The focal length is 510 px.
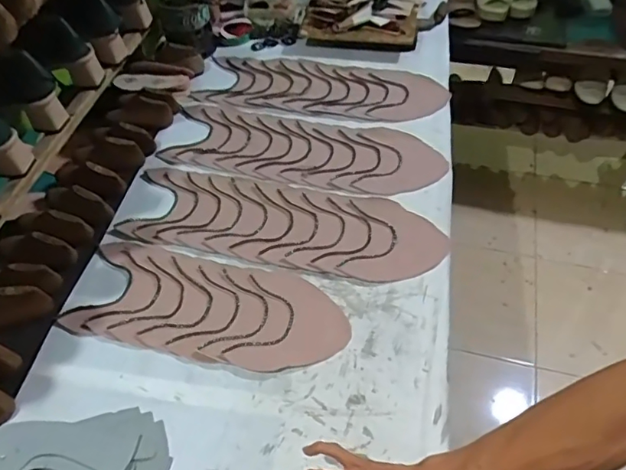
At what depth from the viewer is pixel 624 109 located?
1592 millimetres

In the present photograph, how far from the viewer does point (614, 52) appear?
4.540 feet

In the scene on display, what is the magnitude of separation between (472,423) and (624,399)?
52.75 inches

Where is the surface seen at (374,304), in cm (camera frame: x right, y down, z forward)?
(9.2, 10.4, 76.4)

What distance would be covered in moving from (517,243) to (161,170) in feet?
4.19

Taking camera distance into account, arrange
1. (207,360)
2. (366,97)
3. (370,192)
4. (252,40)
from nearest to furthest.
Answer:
(207,360), (370,192), (366,97), (252,40)

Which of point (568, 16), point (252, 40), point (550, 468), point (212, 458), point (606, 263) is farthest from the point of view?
point (606, 263)

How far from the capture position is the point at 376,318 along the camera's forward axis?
749 mm

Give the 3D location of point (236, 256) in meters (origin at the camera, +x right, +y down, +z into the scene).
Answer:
(-0.123, 0.035, 0.824)

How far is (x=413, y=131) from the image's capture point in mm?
989

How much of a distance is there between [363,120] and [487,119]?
970 mm

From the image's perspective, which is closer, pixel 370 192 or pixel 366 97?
pixel 370 192

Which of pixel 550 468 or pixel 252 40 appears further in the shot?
pixel 252 40

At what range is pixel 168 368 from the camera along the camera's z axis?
716 mm

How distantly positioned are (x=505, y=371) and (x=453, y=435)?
0.26 metres

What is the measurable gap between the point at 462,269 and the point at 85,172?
1.23 meters

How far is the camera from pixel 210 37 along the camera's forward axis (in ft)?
3.82

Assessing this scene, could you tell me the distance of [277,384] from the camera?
0.69 meters

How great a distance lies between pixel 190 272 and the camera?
31.75 inches

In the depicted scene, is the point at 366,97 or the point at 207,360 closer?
the point at 207,360

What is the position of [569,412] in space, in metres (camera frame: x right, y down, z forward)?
(0.208, 0.144, 0.413)

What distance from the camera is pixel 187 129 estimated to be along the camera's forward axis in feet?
3.35

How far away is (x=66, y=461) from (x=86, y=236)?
367mm
